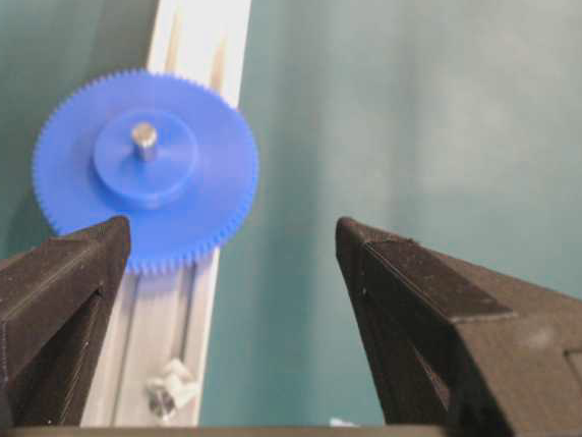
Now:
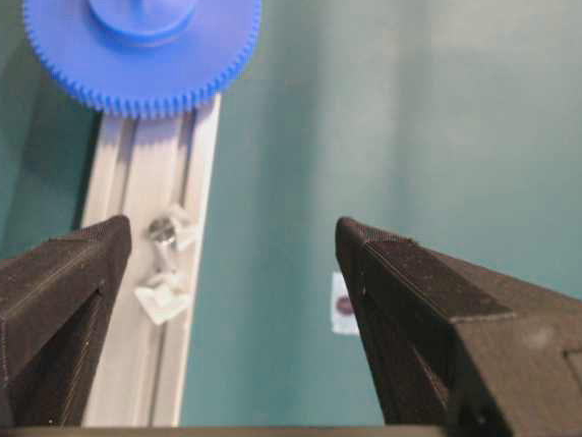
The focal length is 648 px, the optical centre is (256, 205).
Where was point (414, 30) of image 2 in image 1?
[406, 171]
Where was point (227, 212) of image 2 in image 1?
[226, 361]
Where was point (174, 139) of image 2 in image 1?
[174, 292]
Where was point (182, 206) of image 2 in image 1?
[182, 360]
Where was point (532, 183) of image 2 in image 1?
hidden
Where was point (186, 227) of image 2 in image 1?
[186, 385]
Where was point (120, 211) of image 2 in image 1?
[121, 366]
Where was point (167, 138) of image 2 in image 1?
[167, 291]
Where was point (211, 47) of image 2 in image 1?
[210, 206]
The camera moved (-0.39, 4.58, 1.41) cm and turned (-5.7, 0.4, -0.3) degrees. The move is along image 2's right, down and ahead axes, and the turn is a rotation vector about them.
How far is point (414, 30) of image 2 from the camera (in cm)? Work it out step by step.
Same point in image 1: (406, 171)
Lens distortion: small
Corrected for the turn = (406, 171) rotated by (5.7, -0.4, 0.3) degrees = (403, 107)
Disparity in y = 107 - 30 = 77 px
Pixels from centre = 107 - 205 = -98 px
Depth = (focal length × move down - pixels from centre × move ahead) / disparity = (648 × 4.58 - (-98) × 1.41) / 77 = (2967.84 - (-138.18)) / 77 = 3106.02 / 77 = 40.3 cm
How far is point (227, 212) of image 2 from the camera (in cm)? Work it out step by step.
Same point in image 1: (226, 361)
Lens distortion: small
Corrected for the turn = (226, 361) rotated by (5.7, -0.4, 0.3) degrees = (221, 294)
Disparity in y = 294 - 212 = 82 px
Pixels from centre = 294 - 205 = 89 px
Depth = (focal length × move down - pixels from centre × move ahead) / disparity = (648 × 4.58 - 89 × 1.41) / 82 = (2967.84 - 125.49) / 82 = 2842.35 / 82 = 34.7 cm
